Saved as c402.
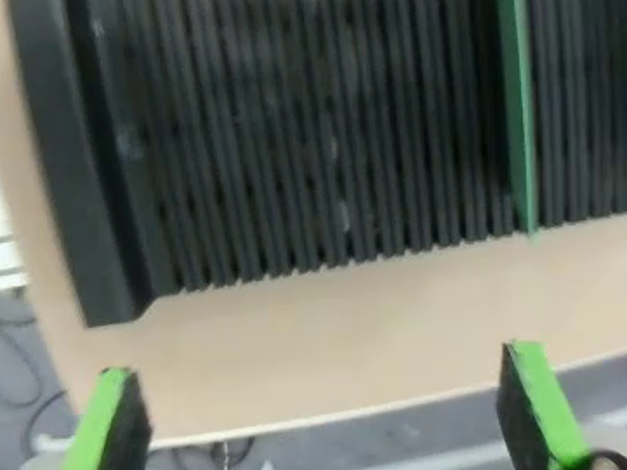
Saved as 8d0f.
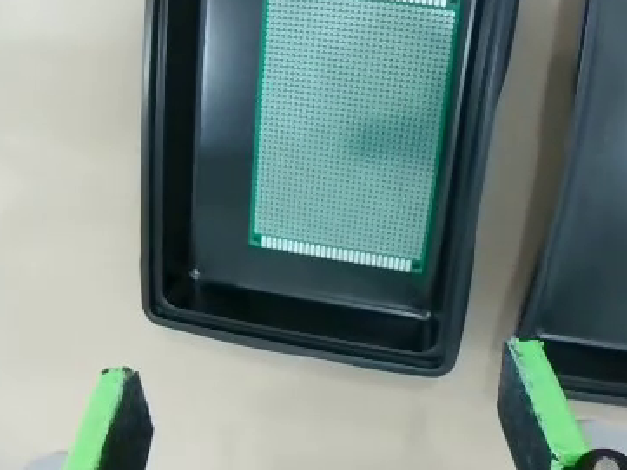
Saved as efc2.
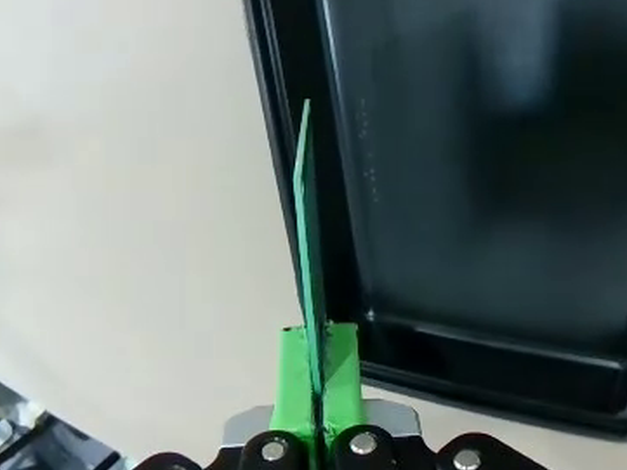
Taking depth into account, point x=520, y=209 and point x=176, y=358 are 10.0 inches apart.
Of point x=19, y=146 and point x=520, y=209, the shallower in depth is point x=520, y=209.
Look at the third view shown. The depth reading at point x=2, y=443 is 109.8 inches.
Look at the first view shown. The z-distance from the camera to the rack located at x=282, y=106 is 12.2 inches.
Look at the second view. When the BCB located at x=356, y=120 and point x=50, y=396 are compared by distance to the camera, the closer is the BCB located at x=356, y=120.
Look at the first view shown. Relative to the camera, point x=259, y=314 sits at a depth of 14.8 inches.
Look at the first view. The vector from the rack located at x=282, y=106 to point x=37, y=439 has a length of 59.0 inches.
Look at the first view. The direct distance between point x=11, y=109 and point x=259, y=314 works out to 7.4 inches.
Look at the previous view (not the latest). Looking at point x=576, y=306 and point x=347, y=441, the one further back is point x=347, y=441.
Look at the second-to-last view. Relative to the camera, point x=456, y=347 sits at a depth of 9.8 inches.
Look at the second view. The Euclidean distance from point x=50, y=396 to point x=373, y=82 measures 10.5 inches.
